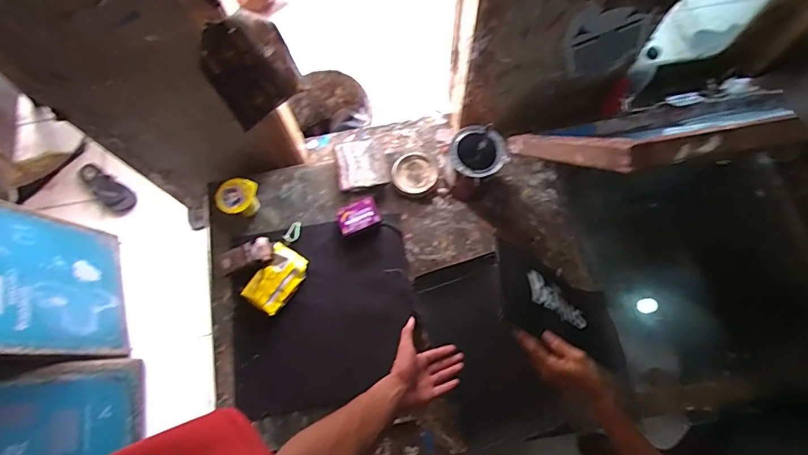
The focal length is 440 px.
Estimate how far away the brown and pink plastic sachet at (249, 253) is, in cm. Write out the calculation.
Endpoints: (218, 264), (272, 246)
True size ~ 12.0 cm
Size in pixels = sqrt((272 - 218)**2 + (264 - 246)**2) = 57 px
Distance = focal length * true size / size in pixels = 440 * 12.0 / 57 = 92.6 cm
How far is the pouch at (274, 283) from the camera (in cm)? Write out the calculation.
Endpoints: (296, 251), (257, 308)
True size ~ 14.4 cm
Size in pixels = sqrt((296 - 257)**2 + (308 - 251)**2) = 69 px
Distance = focal length * true size / size in pixels = 440 * 14.4 / 69 = 91.8 cm
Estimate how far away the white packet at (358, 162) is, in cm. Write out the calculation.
Endpoints: (336, 171), (387, 162)
True size ~ 11.6 cm
Size in pixels = sqrt((387 - 336)**2 + (171 - 162)**2) = 52 px
Distance = focal length * true size / size in pixels = 440 * 11.6 / 52 = 98.2 cm
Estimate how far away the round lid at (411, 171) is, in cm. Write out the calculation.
Endpoints: (390, 174), (438, 174)
True size ~ 10.9 cm
Size in pixels = 438 - 390 = 48 px
Distance = focal length * true size / size in pixels = 440 * 10.9 / 48 = 99.9 cm
